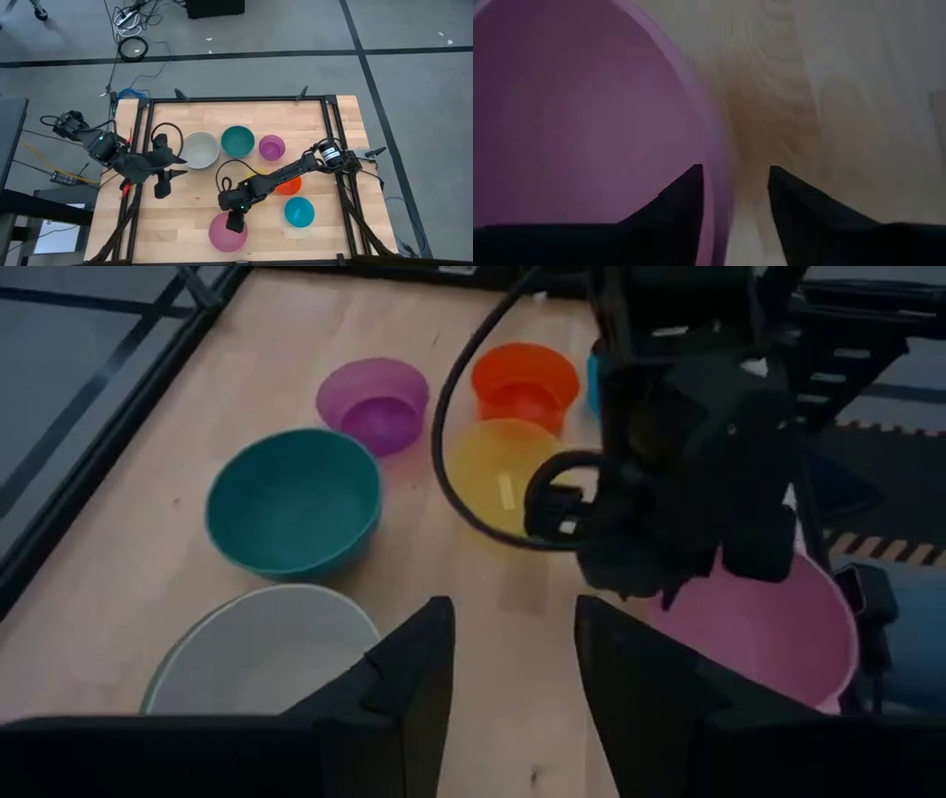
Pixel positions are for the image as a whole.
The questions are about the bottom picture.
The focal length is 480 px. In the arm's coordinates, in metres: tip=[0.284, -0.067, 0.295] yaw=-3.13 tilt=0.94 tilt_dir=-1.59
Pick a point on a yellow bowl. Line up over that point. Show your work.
Yellow bowl: pixel (495, 475)
Where the gripper would land: (473, 782)
Gap right in the image ~ 0.020 m
Gap up in the image ~ 0.284 m
Image right, in the arm's axes = (cos(yaw), sin(yaw)) = (cos(-3.13), sin(-3.13)) = (-1.000, -0.012)
Image up, in the arm's axes = (-sin(yaw), cos(yaw)) = (0.012, -1.000)
Move = gap right * image right + gap up * image up = 0.020 * (-1.000, -0.012) + 0.284 * (0.012, -1.000) = (-0.017, -0.284) m
New position = tip + move = (0.284, -0.067) + (-0.017, -0.284) = (0.267, -0.351) m
Length of the move = sqrt((-0.017)**2 + (-0.284)**2) = 0.285 m
Lined up to begin with (within 0.02 m)? 0.285 >= 0.02, so no
